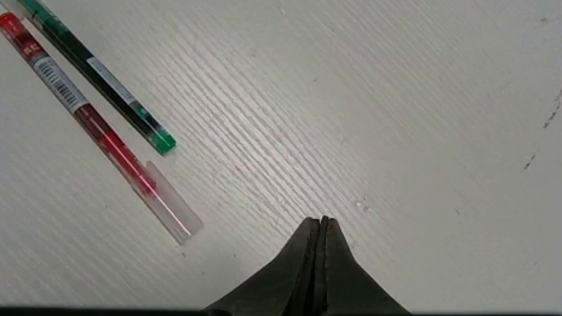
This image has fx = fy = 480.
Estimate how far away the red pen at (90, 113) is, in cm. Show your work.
Actual size ≈ 14.2 cm
Endpoints: (6, 13), (191, 234)
Size in pixels = √((191 − 6)² + (234 − 13)²) = 288 px
Depth = focal length × actual size ÷ size in pixels = 480 × 14.2 ÷ 288 = 23.7 cm
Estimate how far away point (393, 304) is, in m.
0.085
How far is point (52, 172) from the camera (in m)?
0.232
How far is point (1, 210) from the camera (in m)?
0.224
